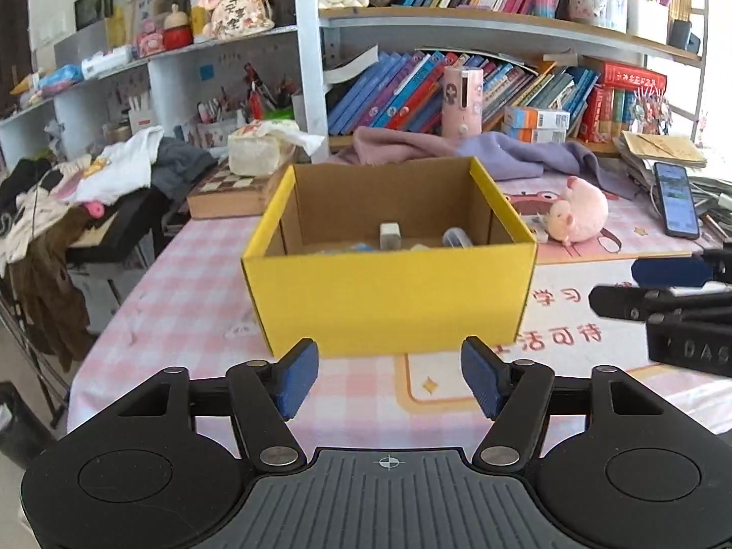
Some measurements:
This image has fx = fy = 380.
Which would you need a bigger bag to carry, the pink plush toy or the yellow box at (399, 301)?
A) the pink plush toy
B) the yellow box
B) the yellow box
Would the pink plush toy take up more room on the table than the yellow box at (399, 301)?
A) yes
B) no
B) no
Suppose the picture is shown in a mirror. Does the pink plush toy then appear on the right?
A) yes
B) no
B) no
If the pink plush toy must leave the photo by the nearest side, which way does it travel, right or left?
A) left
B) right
B) right
